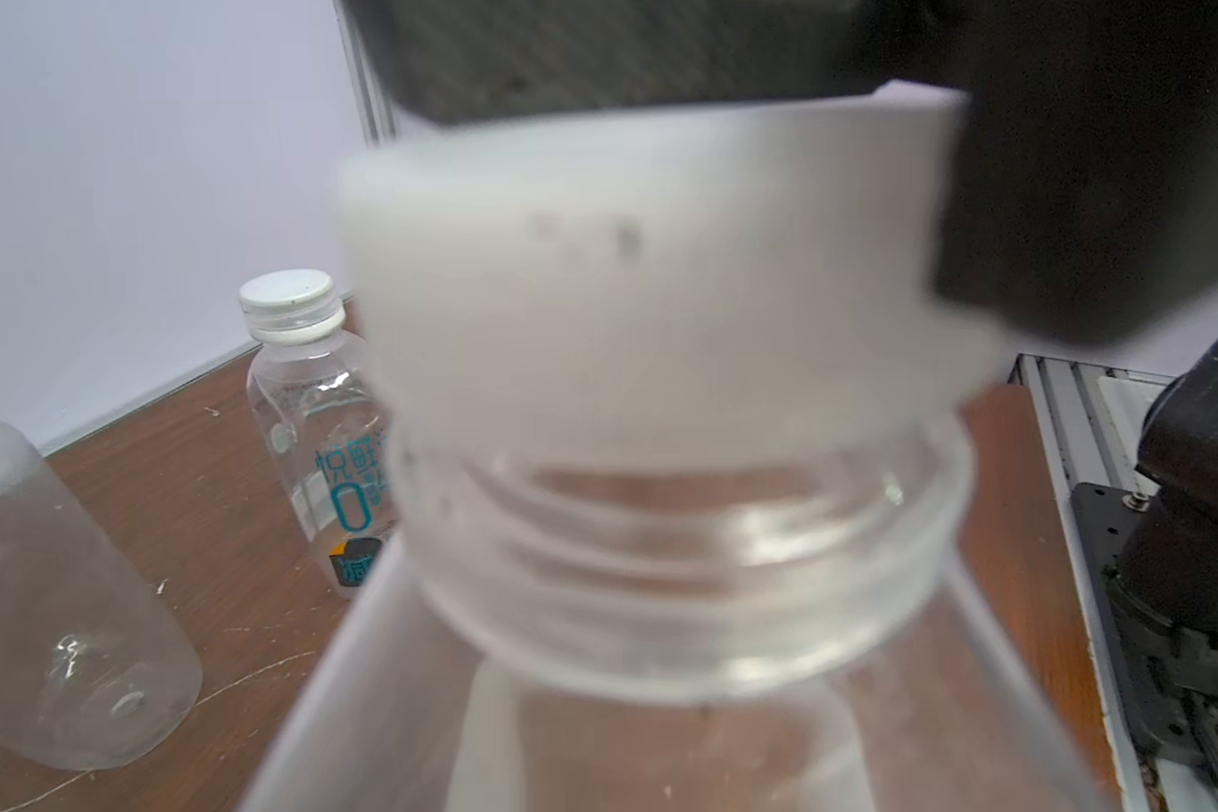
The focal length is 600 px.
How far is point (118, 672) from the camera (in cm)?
26.3
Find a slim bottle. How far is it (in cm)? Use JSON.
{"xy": [321, 416], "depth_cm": 28.1}
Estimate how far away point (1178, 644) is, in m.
0.304
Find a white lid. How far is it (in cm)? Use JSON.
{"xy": [291, 304], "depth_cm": 25.8}
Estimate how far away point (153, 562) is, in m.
0.363
